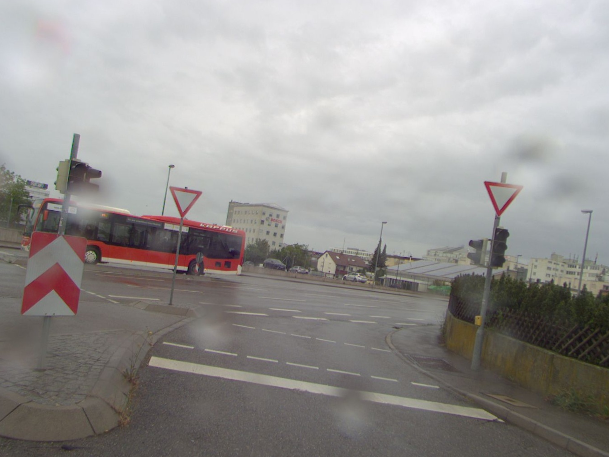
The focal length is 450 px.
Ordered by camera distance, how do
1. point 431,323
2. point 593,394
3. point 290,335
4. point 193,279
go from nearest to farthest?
1. point 593,394
2. point 290,335
3. point 431,323
4. point 193,279

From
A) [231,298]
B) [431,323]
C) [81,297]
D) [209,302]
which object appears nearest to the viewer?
[81,297]

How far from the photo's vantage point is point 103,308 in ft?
32.6

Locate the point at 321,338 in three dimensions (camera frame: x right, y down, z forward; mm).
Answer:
(418, 2693, 11278)

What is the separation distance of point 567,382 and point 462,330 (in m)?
4.42

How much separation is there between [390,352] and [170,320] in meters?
5.32

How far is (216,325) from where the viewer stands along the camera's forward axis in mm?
10071

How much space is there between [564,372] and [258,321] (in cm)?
741

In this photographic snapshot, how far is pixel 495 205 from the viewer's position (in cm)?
1000

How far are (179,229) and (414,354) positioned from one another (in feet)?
58.6

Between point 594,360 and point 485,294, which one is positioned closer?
point 594,360

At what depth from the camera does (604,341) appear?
23.6 feet

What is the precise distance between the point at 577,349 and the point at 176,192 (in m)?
9.17

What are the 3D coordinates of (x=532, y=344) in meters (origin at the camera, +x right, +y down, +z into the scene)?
(4.54, 2.24, 8.90)

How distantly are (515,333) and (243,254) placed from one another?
20371 mm

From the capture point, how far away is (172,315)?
10.6m

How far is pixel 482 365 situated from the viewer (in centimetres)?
1034

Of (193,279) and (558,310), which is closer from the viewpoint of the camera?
(558,310)

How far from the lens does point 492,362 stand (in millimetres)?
10025

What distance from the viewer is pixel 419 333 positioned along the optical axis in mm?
16497

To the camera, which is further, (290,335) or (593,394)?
(290,335)

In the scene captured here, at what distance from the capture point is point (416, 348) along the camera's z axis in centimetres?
1230

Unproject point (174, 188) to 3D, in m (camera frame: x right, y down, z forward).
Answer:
(-3.28, -0.97, 11.21)
